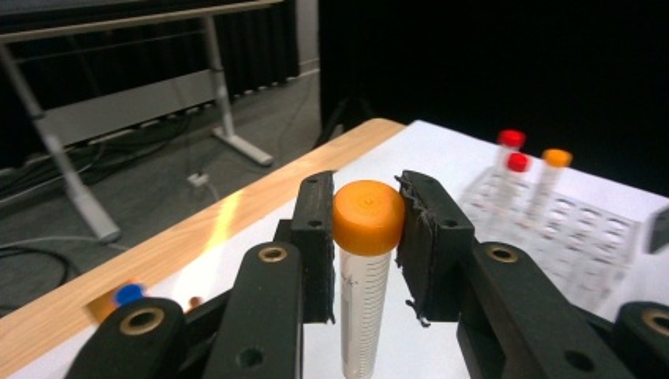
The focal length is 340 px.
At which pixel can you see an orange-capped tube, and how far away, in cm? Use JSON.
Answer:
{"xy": [366, 261], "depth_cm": 9.3}

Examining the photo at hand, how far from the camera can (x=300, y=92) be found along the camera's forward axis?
8.230ft

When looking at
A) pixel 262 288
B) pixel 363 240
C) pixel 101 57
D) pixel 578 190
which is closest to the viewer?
pixel 262 288

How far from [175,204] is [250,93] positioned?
4.124ft

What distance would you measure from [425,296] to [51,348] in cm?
39.9

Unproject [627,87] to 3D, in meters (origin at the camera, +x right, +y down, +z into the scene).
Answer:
(0.649, -0.228, 0.754)

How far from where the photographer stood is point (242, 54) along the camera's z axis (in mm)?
2246

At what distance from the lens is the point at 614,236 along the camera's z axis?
32.4 centimetres

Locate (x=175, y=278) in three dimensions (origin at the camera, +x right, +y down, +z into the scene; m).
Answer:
(-0.170, 0.095, 0.366)

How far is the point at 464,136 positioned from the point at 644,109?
1.505ft

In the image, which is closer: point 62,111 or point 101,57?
point 62,111

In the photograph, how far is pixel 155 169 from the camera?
1678 millimetres

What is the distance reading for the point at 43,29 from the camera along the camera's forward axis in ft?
2.780

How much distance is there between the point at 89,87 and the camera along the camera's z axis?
5.316 ft

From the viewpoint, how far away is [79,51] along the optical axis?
150.3 cm

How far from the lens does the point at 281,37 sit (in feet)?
7.884

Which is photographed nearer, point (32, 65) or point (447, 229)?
point (447, 229)

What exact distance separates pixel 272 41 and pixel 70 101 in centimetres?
128.1
